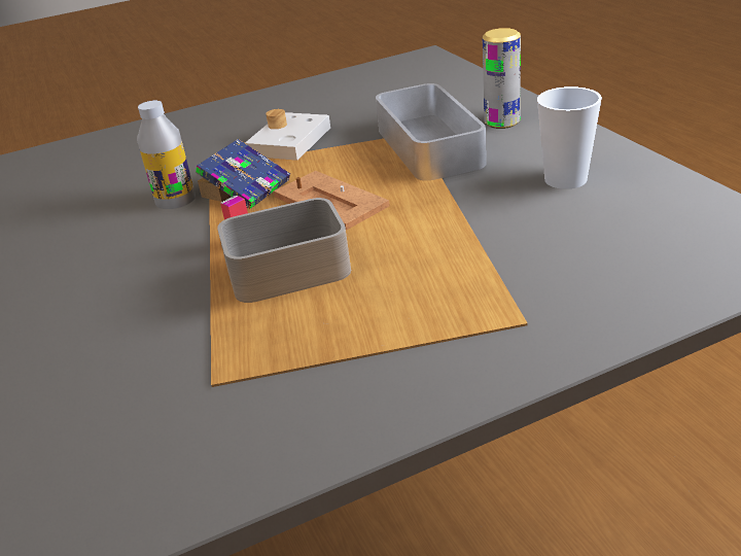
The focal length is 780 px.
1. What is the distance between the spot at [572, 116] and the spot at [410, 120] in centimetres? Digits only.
33.1
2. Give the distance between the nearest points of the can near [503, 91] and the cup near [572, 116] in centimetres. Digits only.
14.3
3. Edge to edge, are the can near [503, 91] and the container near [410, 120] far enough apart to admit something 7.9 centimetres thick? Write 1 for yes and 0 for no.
0
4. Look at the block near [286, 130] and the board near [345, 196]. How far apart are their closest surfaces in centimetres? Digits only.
6.6
